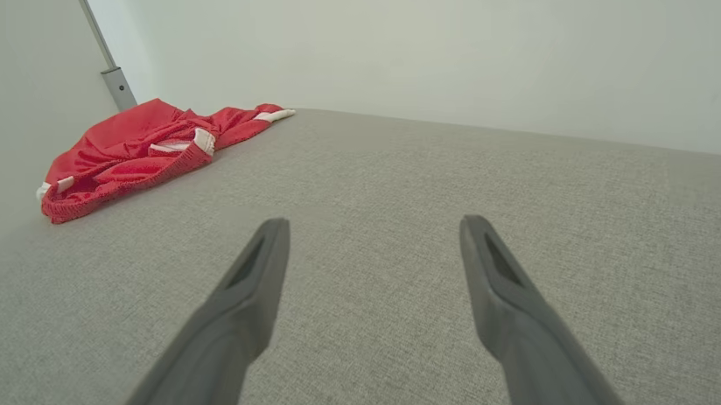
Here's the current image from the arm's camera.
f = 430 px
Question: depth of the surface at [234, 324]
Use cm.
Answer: 8.3 centimeters

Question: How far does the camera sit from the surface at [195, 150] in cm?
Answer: 43.9 centimeters

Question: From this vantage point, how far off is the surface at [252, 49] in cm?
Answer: 82.2 centimeters

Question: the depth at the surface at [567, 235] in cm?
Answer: 23.9 centimeters

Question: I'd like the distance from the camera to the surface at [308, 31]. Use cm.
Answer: 71.8 centimeters

